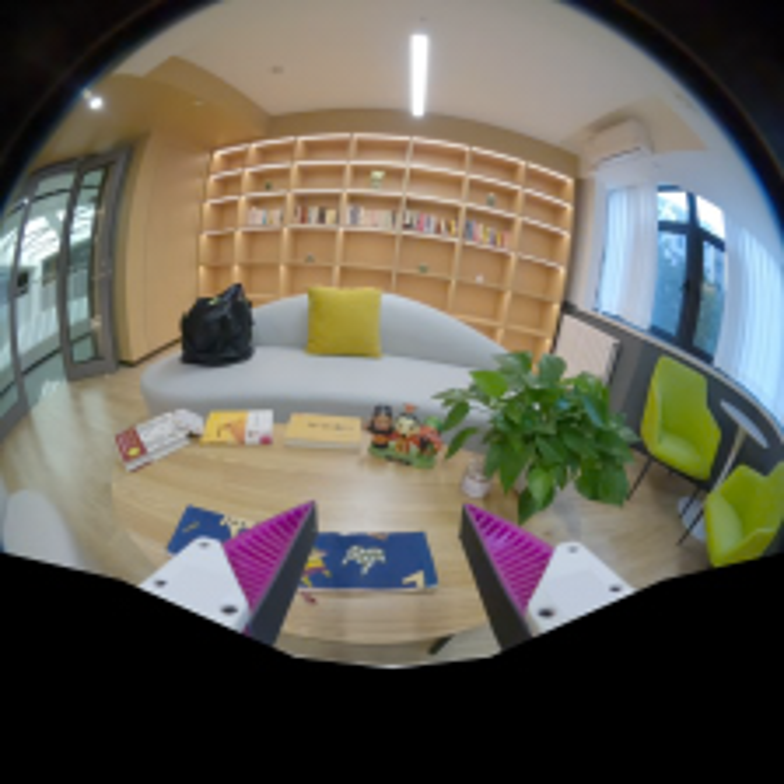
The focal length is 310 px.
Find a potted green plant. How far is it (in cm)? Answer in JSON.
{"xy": [537, 421], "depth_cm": 55.3}
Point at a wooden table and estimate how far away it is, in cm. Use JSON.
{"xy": [386, 617], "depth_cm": 38.5}
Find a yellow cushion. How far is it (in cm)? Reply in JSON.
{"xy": [344, 323], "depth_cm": 158.4}
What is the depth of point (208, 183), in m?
2.166
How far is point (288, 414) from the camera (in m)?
1.186
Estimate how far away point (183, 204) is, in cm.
199.6
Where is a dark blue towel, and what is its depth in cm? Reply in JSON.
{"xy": [351, 558], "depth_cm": 48.0}
